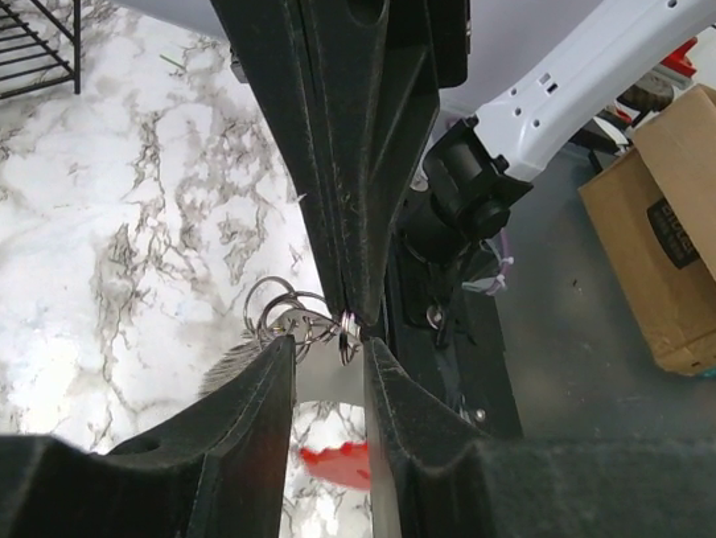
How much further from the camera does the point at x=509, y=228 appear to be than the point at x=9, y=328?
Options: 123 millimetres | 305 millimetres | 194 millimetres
305 millimetres
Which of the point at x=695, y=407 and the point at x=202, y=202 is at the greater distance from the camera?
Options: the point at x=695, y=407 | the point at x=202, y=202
the point at x=695, y=407
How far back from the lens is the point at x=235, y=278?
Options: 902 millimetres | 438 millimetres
438 millimetres
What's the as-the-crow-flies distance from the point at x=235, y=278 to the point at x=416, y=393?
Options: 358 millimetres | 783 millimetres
358 millimetres
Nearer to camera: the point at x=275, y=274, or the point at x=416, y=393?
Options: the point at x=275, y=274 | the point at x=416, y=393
the point at x=416, y=393
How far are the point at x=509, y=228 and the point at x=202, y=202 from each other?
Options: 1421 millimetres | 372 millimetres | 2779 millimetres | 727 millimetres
372 millimetres
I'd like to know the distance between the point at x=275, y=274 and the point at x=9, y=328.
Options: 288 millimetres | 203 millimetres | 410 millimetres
203 millimetres
